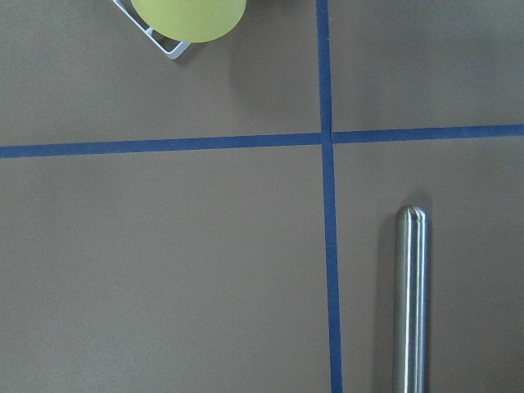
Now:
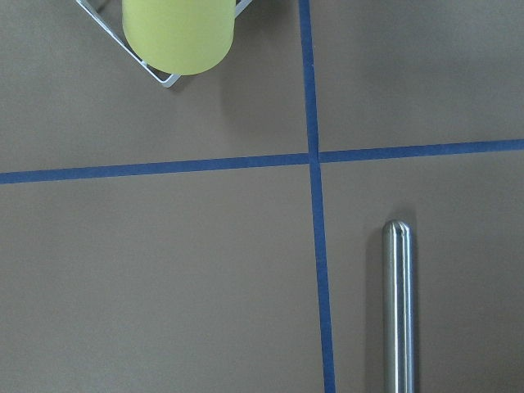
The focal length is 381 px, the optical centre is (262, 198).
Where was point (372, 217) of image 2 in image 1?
[386, 202]
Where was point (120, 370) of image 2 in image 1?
[120, 355]
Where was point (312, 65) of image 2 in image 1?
[327, 38]
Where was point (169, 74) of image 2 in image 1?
[177, 43]
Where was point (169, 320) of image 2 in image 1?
[172, 304]
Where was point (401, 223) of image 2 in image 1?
[417, 209]
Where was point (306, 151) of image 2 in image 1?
[319, 130]
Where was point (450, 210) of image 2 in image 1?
[468, 196]
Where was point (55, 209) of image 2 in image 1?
[53, 186]
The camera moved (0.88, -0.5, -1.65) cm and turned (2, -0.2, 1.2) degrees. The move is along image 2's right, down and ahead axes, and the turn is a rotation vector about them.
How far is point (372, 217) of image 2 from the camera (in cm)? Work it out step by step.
In image 1: (386, 202)
Lens distortion: small
Without the rotation = (386, 202) rotated by (-2, 0.2, -1.2) degrees = (388, 213)
Disparity in x = 388 - 372 = 16 px
Pixels from centre = 388 - 262 = 126 px
Depth = (focal length * move right - pixels from centre * move ahead) / disparity = (381 * 0.88 - 126 * (-1.65)) / 16 = (335.28 - (-207.9)) / 16 = 543.18 / 16 = 33.9 cm
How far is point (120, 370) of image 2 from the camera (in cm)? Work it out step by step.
In image 1: (120, 355)
Lens distortion: small
Without the rotation = (120, 355) rotated by (-2, 0.2, -1.2) degrees = (123, 374)
Disparity in y = 374 - 370 = 4 px, too small to triangulate
Depth ~ 34.3 cm
